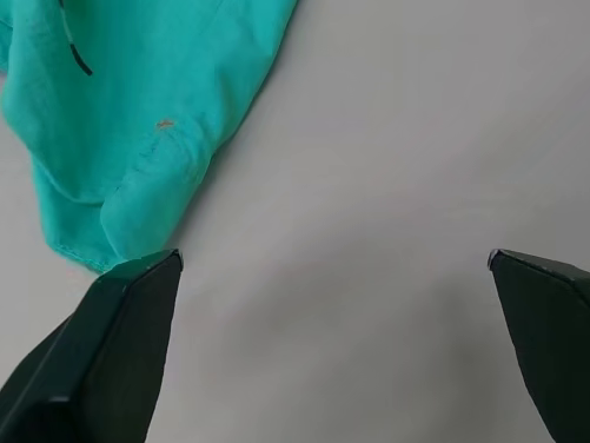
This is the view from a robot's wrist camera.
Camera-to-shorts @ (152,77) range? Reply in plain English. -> The shorts @ (152,77) appear at a camera distance of 0.156 meters.
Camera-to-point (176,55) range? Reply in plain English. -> Point (176,55) appears at a camera distance of 0.156 meters.
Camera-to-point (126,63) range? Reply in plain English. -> Point (126,63) appears at a camera distance of 0.157 meters.
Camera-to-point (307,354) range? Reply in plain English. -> Point (307,354) appears at a camera distance of 0.124 meters.
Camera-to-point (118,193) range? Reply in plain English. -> Point (118,193) appears at a camera distance of 0.134 meters.
